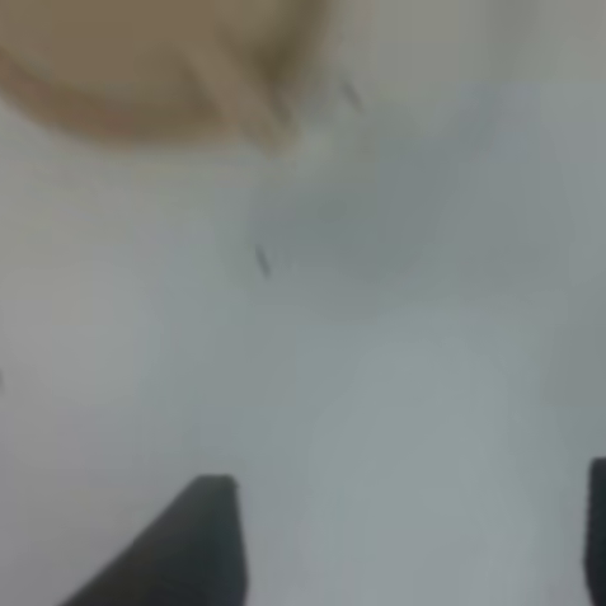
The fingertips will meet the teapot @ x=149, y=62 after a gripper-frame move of 6.6 cm left, 5.1 cm up and 14.0 cm forward.
